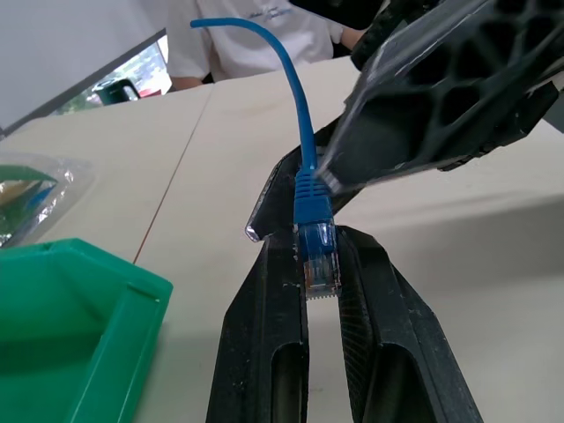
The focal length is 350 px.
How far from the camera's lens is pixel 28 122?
0.723 meters

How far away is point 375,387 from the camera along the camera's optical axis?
64 mm

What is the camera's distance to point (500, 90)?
2.80 inches

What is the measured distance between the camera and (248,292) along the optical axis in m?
0.069

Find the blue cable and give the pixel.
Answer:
[304,125]

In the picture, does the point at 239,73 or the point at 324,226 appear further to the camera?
the point at 239,73

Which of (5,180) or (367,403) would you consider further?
(5,180)

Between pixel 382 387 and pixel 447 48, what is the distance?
6.7 cm

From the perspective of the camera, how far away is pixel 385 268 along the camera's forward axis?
0.240 ft

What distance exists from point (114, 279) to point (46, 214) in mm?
228

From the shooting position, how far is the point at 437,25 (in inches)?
2.76

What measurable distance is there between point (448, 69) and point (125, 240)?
12.63 inches

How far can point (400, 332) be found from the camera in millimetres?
61

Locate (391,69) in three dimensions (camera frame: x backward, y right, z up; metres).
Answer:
(-0.070, 0.022, 0.029)

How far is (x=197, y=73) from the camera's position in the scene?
88.4 cm

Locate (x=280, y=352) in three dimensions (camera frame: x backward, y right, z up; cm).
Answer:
(-5.9, 0.0, -2.4)

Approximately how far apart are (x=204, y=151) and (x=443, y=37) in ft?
1.252

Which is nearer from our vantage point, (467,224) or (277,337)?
(277,337)
